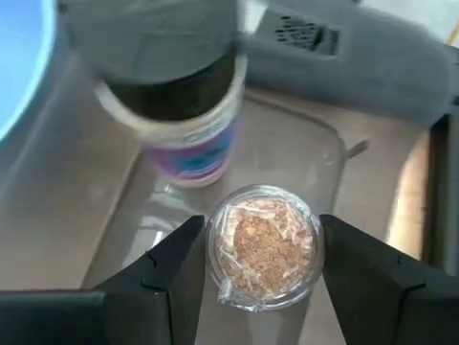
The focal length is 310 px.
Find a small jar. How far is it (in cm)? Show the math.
Location: (264, 233)
Opposite edges: (265, 185), (265, 310)
Size in pixels = 310 - 185 = 125 px
Physical size ≈ 3.8 cm
Depth = focal length · physical size / size in pixels = 310 · 3.8 / 125 = 9.4 cm
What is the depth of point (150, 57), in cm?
7.8
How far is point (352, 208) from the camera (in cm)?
18.5
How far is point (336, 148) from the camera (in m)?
0.195
